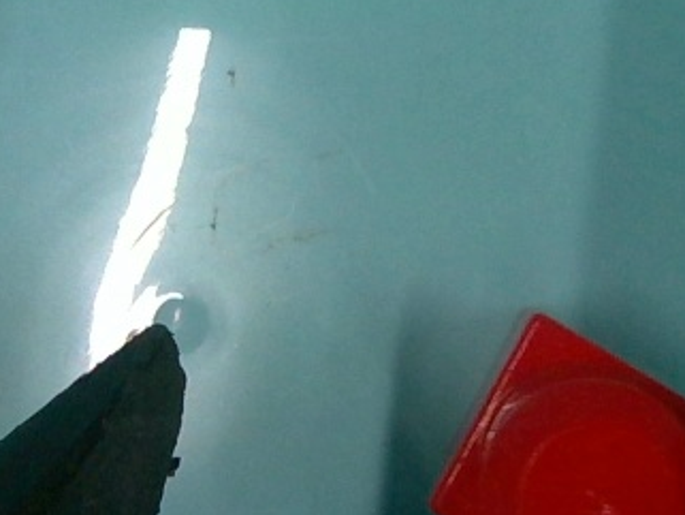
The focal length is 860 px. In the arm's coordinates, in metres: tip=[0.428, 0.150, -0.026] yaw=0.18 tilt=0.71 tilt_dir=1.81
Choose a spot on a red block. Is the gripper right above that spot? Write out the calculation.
Red block: pixel (579, 498)
Where the gripper would land: (520, 356)
Offset right in the image ≈ 0.006 m
Offset up in the image ≈ -0.015 m
Image right, in the arm's axes = (cos(yaw), sin(yaw)) = (cos(0.18), sin(0.18)) = (0.984, 0.179)
Image up, in the arm's axes = (-sin(yaw), cos(yaw)) = (-0.179, 0.984)
Move = offset right × image right + offset up × image up = 0.006 × (0.984, 0.179) + (-0.015) × (-0.179, 0.984) = (0.009, -0.014) m
New position = tip + move = (0.428, 0.150) + (0.009, -0.014) = (0.437, 0.136) m
Length of the move = √(0.009² + (-0.014)²) = 0.017 m
Lined up (within 0.02 m)? 0.017 < 0.02, so yes
